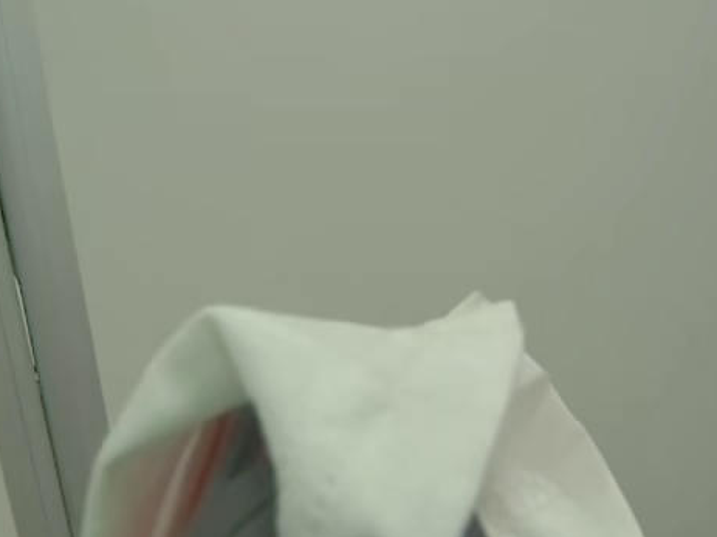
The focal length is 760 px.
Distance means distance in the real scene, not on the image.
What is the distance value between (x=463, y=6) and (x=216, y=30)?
0.757ft

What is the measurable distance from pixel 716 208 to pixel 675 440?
0.901 ft

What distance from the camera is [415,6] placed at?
2.030 feet

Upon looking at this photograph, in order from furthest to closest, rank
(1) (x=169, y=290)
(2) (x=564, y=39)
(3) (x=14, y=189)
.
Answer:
1. (2) (x=564, y=39)
2. (1) (x=169, y=290)
3. (3) (x=14, y=189)

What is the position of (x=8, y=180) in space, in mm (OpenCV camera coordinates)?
(-209, -52, 454)

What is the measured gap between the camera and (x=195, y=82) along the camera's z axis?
515 millimetres

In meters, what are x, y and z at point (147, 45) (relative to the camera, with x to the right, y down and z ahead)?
(-0.135, -0.142, 0.494)

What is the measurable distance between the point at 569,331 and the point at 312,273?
0.307 m

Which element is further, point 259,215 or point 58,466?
point 259,215

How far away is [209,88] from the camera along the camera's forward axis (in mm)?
521

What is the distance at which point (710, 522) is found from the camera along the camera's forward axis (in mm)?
940

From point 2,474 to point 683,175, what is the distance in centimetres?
73.5

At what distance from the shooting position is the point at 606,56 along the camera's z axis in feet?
2.476

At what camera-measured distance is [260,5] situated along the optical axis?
540 mm

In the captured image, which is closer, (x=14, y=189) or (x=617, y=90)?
(x=14, y=189)

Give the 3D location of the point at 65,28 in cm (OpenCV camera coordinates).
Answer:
(-17.6, -14.4, 46.3)

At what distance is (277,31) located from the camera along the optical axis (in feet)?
1.799

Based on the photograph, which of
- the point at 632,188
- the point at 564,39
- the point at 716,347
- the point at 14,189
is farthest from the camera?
the point at 716,347

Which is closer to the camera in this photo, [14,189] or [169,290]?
[14,189]

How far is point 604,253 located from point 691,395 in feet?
0.797

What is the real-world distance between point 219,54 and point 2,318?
0.732 ft

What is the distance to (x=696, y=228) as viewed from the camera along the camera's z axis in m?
0.869

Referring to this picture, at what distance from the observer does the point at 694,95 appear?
842 millimetres
